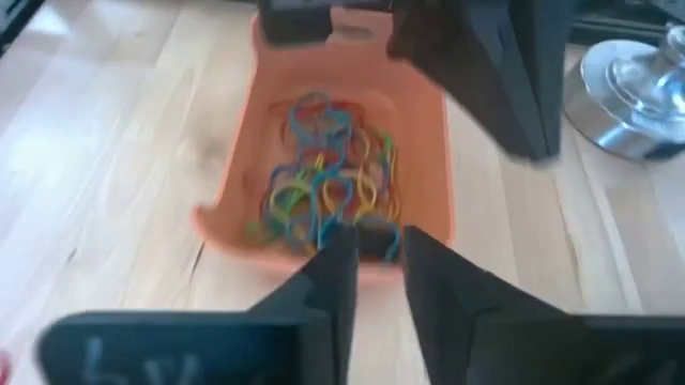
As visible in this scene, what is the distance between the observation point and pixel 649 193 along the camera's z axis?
0.311 metres

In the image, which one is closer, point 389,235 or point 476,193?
point 389,235

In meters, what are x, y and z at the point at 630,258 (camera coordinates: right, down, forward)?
(0.232, 0.052, 0.279)

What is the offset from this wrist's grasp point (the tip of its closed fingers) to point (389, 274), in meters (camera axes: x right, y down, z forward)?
(0.014, 0.026, 0.083)

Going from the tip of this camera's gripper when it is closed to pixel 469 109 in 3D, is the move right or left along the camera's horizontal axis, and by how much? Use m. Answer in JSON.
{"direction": "right", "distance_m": 0.041}

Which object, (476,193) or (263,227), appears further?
(476,193)

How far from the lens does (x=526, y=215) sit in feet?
0.949

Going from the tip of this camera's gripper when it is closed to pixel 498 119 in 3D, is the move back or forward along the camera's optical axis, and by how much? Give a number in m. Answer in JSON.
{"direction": "forward", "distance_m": 0.022}

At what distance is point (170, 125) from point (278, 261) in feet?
0.629

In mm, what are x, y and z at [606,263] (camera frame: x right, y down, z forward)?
(209, 56, 275)

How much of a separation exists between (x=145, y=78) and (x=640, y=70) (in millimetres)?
450

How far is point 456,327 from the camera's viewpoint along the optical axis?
0.221 ft

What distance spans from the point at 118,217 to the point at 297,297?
0.251m

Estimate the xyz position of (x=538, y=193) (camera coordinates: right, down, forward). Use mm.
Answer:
(169, 0, 301)

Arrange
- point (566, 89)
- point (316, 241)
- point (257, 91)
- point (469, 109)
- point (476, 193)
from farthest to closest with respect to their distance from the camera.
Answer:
1. point (566, 89)
2. point (476, 193)
3. point (257, 91)
4. point (316, 241)
5. point (469, 109)

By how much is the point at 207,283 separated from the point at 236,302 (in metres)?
0.025

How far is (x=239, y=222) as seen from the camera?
249 mm

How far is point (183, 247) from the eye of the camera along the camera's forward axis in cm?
25.3

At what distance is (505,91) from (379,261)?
0.489ft

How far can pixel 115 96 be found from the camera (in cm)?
31.0

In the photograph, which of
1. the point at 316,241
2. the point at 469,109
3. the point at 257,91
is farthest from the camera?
the point at 257,91

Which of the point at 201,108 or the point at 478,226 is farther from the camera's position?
the point at 201,108

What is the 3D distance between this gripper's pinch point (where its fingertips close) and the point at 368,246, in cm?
13.6

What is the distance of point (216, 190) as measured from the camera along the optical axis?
0.904 feet

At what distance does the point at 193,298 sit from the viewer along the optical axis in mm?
237

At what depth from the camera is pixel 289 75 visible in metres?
0.308

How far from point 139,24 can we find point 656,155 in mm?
511
